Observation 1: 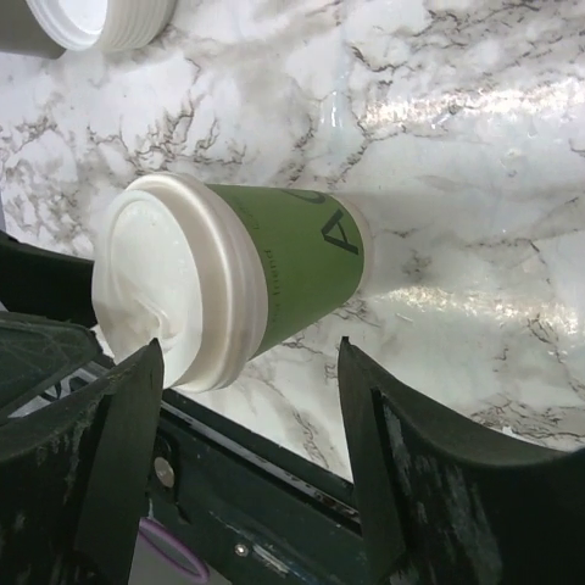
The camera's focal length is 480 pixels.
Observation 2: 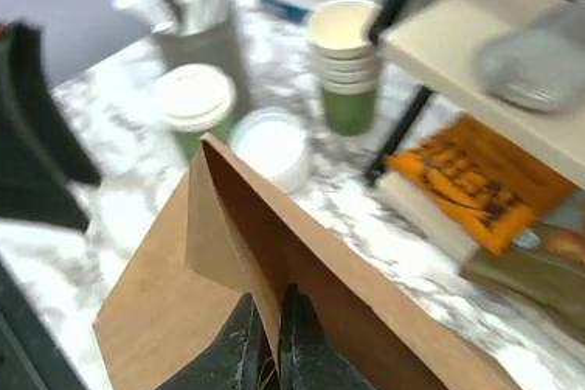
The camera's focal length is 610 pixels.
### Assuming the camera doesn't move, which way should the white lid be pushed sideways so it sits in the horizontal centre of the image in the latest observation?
right

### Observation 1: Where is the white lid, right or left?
left

